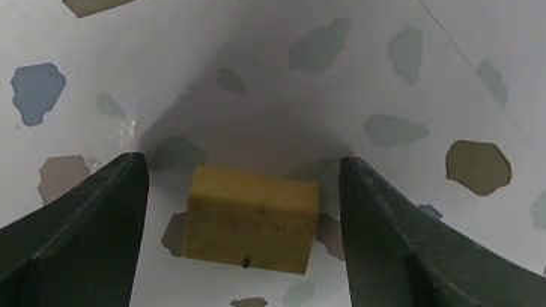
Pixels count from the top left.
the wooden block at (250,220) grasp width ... 3.1 cm
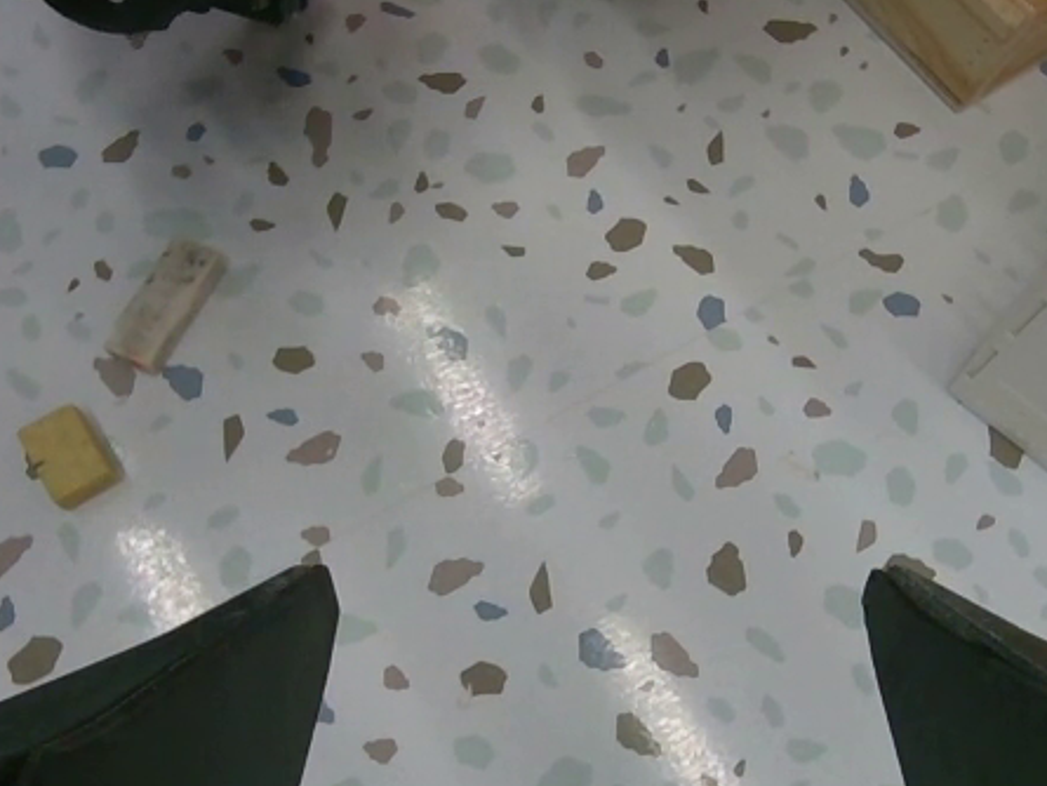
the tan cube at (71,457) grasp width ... 2.7 cm
